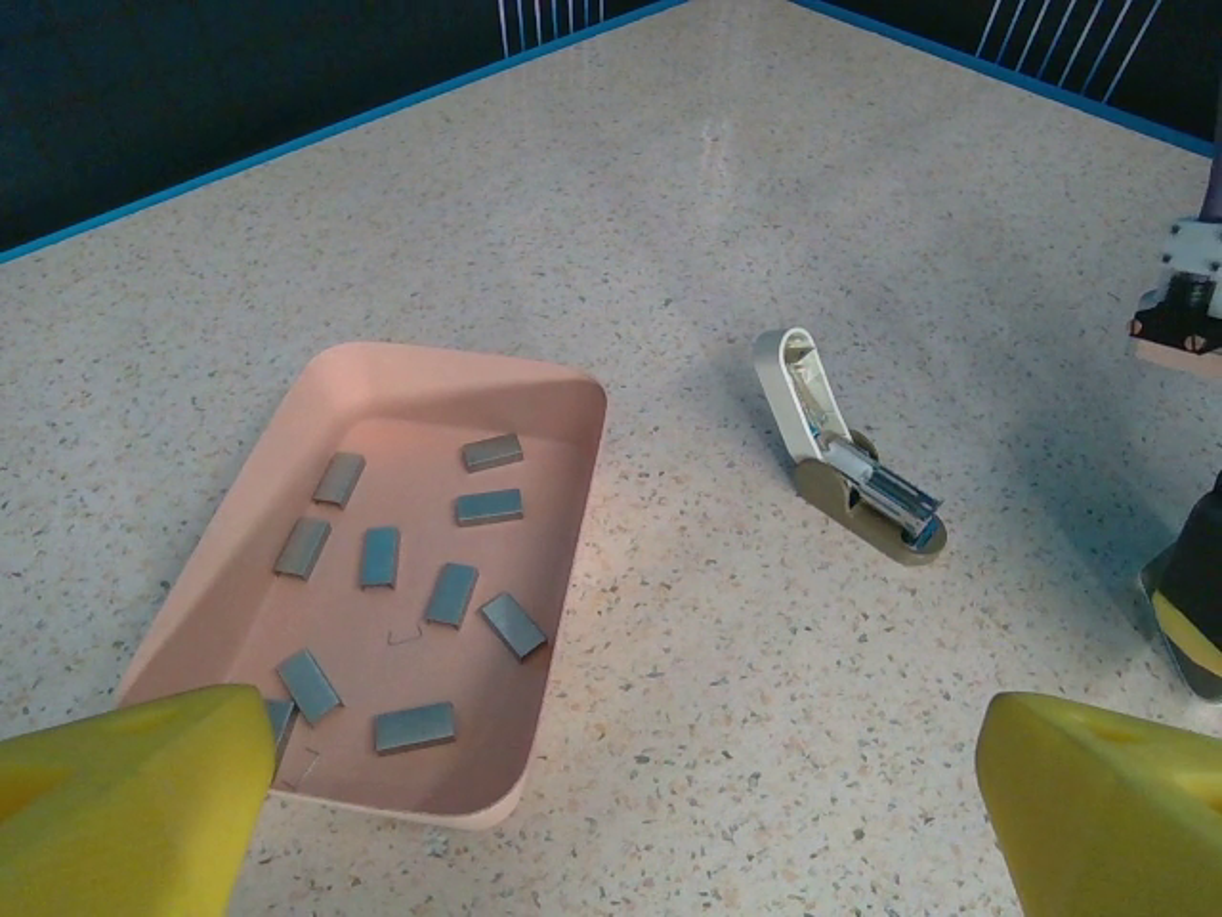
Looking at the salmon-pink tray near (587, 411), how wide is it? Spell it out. thirteen centimetres
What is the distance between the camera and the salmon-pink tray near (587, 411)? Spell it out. thirty-two centimetres
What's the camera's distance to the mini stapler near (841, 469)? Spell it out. thirty-one centimetres
